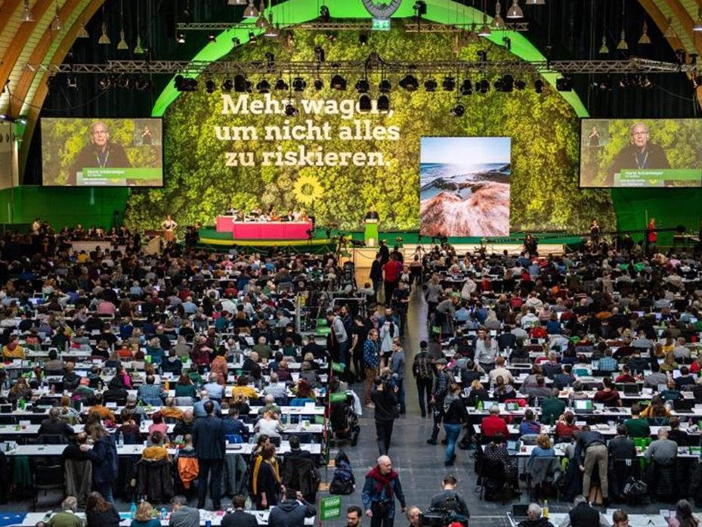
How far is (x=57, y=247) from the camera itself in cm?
3361

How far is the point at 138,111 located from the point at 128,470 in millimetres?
25460

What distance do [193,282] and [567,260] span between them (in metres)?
8.57

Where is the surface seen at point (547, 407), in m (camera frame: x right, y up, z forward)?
(2.34, -1.71, 15.65)

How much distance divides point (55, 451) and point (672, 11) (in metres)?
25.8

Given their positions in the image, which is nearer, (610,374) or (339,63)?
(610,374)

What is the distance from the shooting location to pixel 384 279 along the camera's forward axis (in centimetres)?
2791

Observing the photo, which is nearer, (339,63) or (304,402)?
(304,402)

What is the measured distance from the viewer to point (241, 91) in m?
34.0

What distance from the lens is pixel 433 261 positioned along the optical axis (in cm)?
2967

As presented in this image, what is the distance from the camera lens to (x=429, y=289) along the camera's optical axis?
24.6m

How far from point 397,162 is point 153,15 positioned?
8623mm

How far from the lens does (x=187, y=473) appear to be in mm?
14183

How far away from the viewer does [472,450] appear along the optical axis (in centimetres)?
1661

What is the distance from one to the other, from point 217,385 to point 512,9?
371 inches

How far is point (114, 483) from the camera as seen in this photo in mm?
14464

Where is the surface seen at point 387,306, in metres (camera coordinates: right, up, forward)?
(0.74, -0.87, 26.77)

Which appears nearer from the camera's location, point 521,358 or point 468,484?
point 468,484

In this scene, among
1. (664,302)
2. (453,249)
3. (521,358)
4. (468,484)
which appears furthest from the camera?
(453,249)

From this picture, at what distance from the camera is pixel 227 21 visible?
37834 millimetres

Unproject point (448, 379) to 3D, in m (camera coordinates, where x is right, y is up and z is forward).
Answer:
(1.26, -1.49, 16.98)

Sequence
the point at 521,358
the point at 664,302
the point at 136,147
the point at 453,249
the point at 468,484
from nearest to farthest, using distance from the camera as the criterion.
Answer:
the point at 468,484, the point at 521,358, the point at 664,302, the point at 453,249, the point at 136,147

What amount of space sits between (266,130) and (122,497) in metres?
26.9
